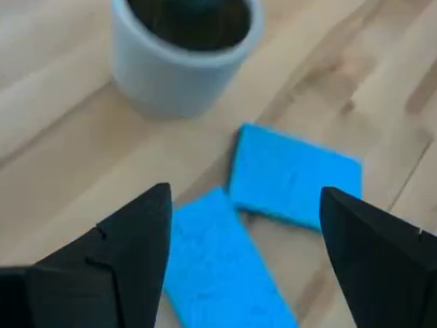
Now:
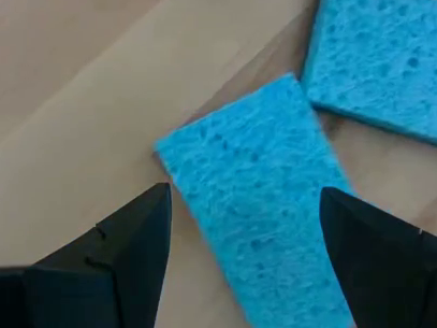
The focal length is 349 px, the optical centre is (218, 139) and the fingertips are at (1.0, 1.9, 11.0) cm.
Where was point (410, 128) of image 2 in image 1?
[297, 218]
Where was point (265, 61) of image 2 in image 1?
[203, 182]
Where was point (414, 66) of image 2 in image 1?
[296, 179]
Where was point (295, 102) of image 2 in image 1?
[224, 205]
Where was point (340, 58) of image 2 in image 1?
[251, 176]
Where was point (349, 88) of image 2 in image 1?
[257, 194]
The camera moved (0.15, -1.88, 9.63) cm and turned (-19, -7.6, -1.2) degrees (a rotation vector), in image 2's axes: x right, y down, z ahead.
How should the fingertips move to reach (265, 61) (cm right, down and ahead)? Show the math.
Same point in image 1: (203, 182)
Lens distortion: small
Corrected for the turn = (203, 182) rotated by (19, 7.6, 1.2) degrees = (250, 65)
Disparity in x = 250 - 265 = -15 px
Pixels from centre = 250 - 218 = 32 px
Depth = (focal length * move right - pixels from centre * move ahead) / disparity = (349 * 0.15 - 32 * 9.63) / (-15) = (52.35 - 308.16) / (-15) = -255.81 / (-15) = 17.1 cm
Right of the camera = (x - centre x) * depth / focal length = (265 - 218) * 17.1 / 349 = 2.3 cm
Down from the camera = (y - centre y) * depth / focal length = (61 - 139) * 17.1 / 349 = -3.8 cm
From the fingertips = (right, down, depth) - fingertips = (2.3, -3.8, 17.1) - (1.0, 1.9, 11.0) = (1.3, -5.7, 6.1) cm
Between the fingers? no
